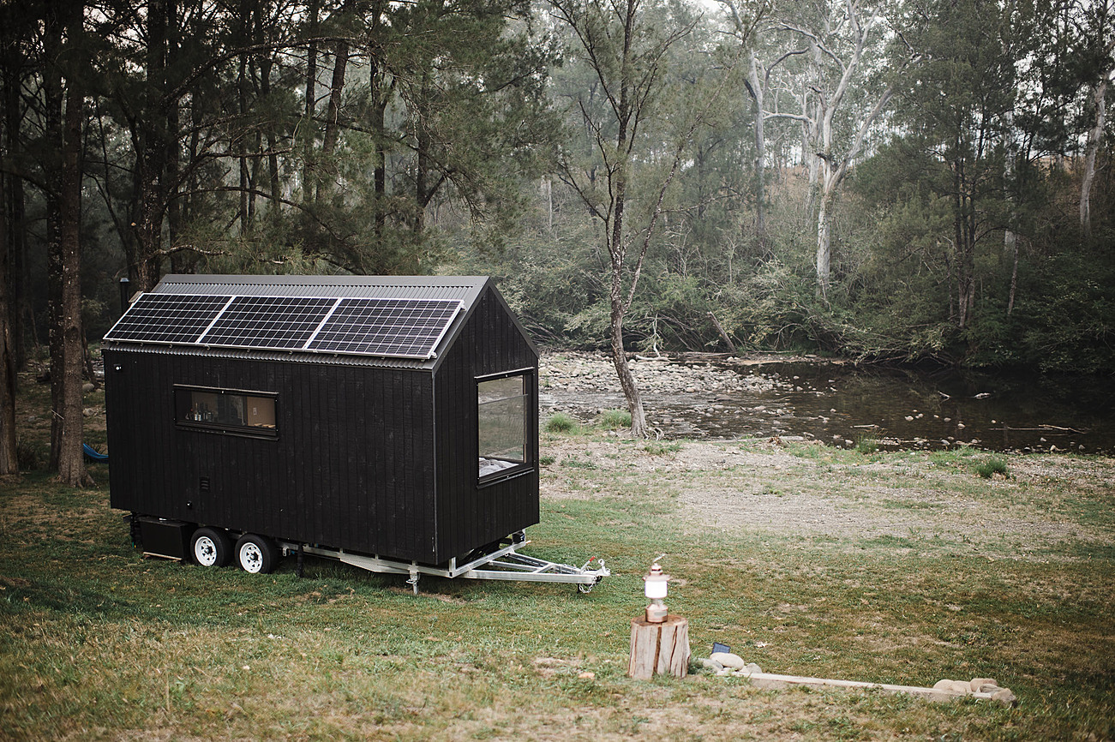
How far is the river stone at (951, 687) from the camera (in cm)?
566.4
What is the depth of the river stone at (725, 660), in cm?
616.0
